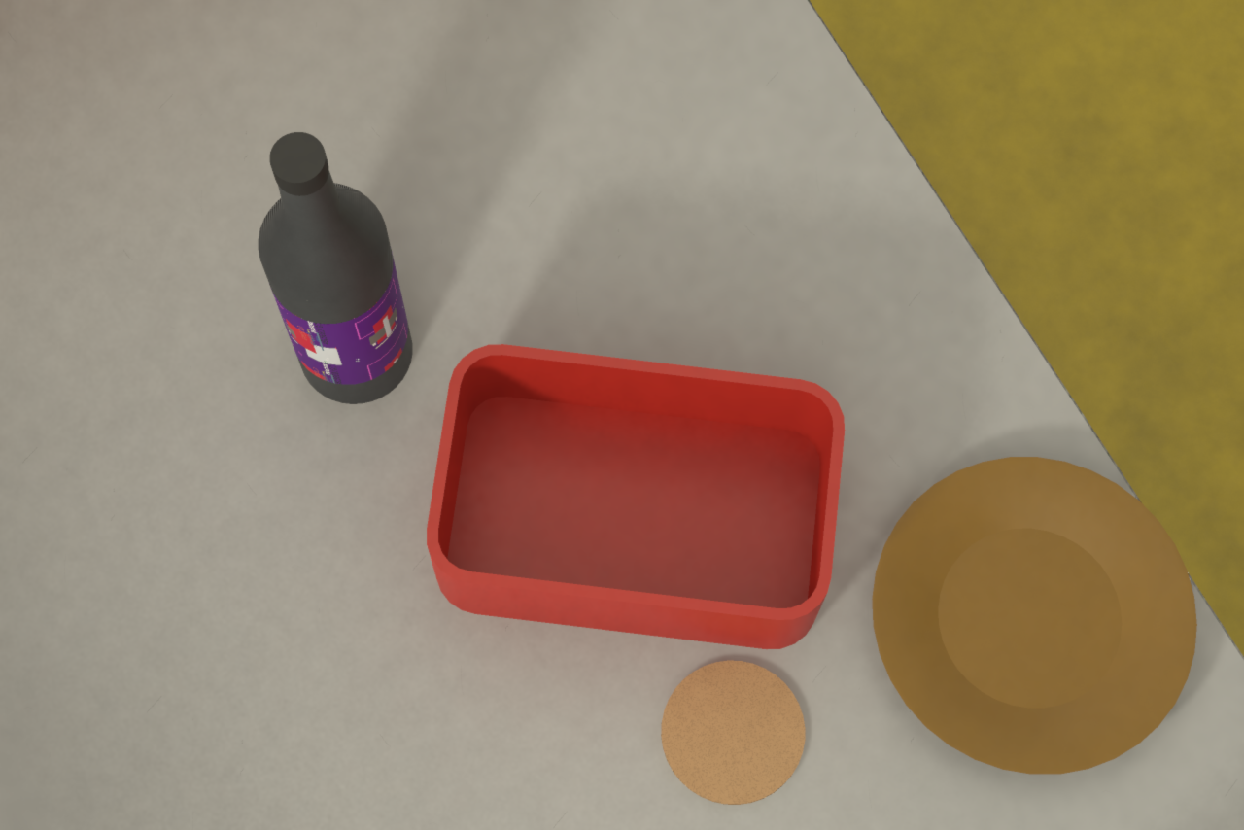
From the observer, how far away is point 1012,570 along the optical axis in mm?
1386

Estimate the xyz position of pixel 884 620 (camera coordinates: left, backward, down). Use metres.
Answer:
(-0.167, -1.362, 0.131)

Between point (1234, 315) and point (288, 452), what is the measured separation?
1.17 meters

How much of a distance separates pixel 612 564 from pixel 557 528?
0.04m

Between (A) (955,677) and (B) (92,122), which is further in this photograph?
(B) (92,122)

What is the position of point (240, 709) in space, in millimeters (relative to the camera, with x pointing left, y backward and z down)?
(241, -1355, 187)

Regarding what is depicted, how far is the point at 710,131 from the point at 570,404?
223mm

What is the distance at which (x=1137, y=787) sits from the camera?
1347mm

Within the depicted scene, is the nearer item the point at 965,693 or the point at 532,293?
the point at 965,693

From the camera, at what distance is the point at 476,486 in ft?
4.59

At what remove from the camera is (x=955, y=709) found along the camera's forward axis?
4.426 feet

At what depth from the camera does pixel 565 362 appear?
1.34 m

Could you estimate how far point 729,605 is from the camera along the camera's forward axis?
1294 millimetres

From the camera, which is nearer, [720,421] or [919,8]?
[720,421]

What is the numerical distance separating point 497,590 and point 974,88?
1.16 meters

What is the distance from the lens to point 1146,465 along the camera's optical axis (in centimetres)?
214.7

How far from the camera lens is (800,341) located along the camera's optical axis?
1439 mm
